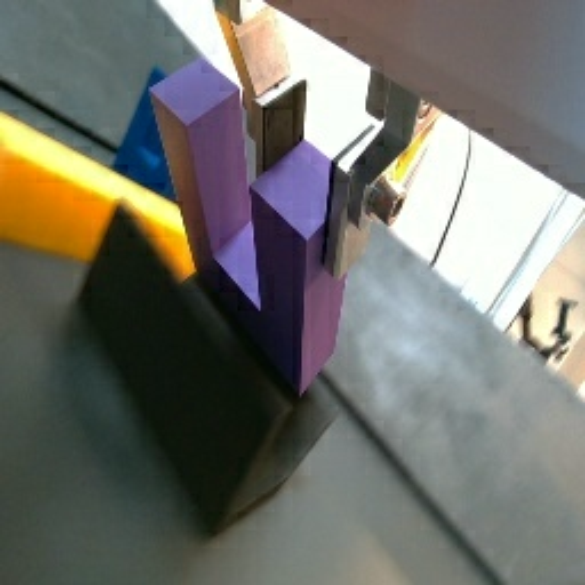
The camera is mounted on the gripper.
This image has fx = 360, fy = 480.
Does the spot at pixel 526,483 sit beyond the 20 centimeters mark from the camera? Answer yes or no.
yes
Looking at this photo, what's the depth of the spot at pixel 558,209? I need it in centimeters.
approximately 46.3 centimeters
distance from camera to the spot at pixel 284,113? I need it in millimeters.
approximately 130 millimeters
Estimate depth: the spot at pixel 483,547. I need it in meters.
approximately 0.297 meters
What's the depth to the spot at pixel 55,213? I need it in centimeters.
approximately 19.5 centimeters
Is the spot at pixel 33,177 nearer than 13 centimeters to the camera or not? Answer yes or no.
no
